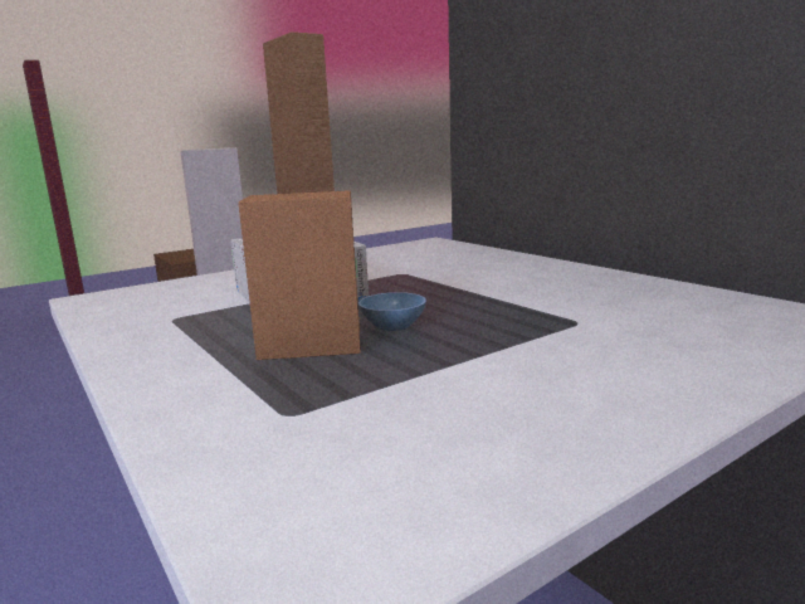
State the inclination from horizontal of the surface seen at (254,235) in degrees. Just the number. 90
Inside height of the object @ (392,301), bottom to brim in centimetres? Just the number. 2.7
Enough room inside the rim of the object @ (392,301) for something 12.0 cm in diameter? no
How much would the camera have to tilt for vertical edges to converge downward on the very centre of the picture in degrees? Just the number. 74
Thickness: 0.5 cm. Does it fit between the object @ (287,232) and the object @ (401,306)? yes
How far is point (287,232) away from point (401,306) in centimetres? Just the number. 21.1
